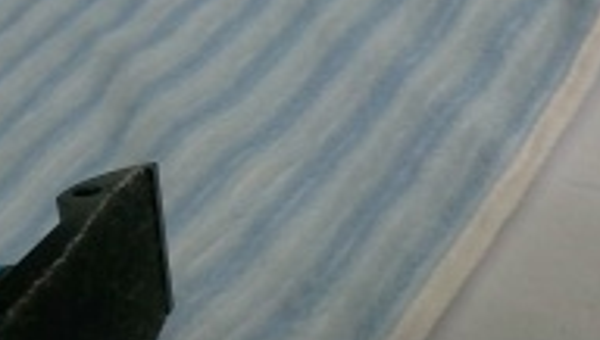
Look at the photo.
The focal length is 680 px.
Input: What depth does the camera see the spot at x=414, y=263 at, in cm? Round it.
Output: ~15 centimetres
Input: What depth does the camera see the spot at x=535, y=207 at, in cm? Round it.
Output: ~15 centimetres
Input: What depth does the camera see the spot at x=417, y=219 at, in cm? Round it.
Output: ~16 centimetres
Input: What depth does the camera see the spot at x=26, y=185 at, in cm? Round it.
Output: ~19 centimetres
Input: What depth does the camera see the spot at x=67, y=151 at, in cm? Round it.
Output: ~20 centimetres
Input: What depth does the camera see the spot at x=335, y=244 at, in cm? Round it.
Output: ~16 centimetres
